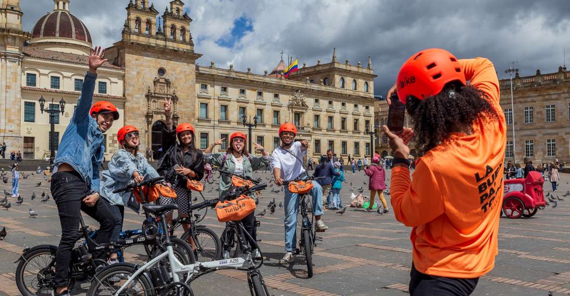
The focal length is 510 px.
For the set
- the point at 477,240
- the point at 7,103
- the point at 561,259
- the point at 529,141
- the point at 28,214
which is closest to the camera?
the point at 477,240

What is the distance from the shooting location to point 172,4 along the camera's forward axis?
173ft

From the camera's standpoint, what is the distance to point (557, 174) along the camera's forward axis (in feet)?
72.6

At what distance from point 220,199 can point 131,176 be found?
5.11ft

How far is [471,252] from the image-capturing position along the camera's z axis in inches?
80.6

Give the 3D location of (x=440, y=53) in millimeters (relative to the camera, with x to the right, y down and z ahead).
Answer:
(630, -382, 2074)

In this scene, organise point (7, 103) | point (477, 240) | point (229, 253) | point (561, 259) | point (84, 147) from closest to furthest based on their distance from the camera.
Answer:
1. point (477, 240)
2. point (84, 147)
3. point (229, 253)
4. point (561, 259)
5. point (7, 103)

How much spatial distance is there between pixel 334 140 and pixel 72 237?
64.5 meters

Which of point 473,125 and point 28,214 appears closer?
point 473,125

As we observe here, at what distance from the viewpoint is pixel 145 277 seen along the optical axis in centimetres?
368

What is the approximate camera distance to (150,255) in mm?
4184

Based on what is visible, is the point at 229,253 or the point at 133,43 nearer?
the point at 229,253

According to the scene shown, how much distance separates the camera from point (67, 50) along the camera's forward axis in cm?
5125

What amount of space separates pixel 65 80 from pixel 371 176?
1517 inches

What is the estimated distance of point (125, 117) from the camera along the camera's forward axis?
47.5 m

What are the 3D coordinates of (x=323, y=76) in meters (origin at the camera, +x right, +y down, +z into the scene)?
(5.38, -9.86, 70.81)

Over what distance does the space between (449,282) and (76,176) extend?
10.8 ft

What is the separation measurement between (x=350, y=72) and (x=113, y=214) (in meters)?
67.5

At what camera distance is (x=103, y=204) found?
4734 millimetres

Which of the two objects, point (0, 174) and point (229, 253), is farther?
point (0, 174)

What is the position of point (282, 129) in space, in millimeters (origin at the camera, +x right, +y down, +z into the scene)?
(-36, -223, 6348)

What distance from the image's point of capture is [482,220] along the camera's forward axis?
207 centimetres

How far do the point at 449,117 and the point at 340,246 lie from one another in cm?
565
